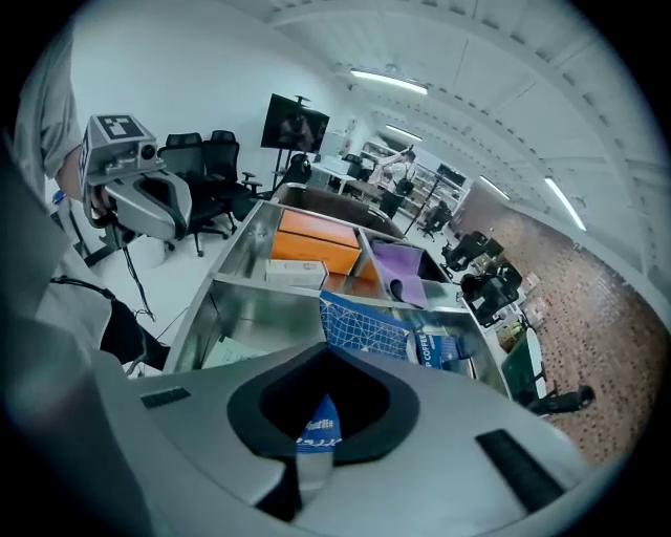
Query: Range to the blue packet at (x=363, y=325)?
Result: 12.2 cm.
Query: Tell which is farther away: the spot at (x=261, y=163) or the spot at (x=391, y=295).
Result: The spot at (x=261, y=163).
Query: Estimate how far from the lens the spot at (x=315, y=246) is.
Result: 27.4 cm.
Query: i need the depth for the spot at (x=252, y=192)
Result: 161.1 cm.
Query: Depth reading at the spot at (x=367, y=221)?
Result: 67.1 cm.
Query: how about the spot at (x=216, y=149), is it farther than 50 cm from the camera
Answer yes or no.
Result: Yes.
